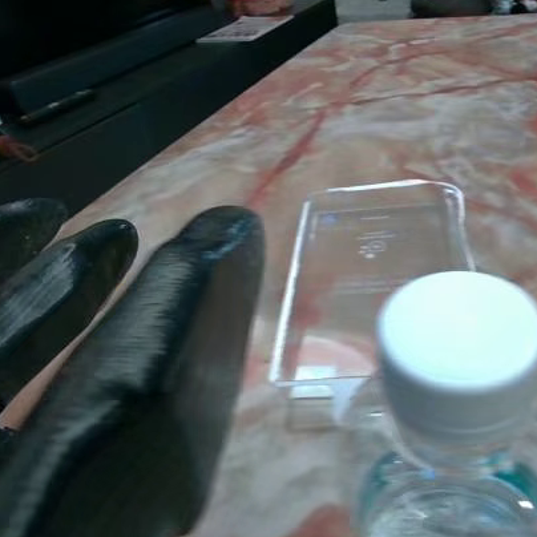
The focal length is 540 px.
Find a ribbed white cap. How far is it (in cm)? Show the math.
Position in the image: (463, 334)
Endpoints: (462, 273), (462, 443)
Apparent size = 443 - 273 = 170 px
Real size ~ 2.8 cm
Depth = focal length * real size / apparent size = 540 * 2.8 / 170 = 8.9 cm
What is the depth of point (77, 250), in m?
0.171
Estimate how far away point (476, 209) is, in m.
0.356
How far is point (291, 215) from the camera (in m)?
0.383
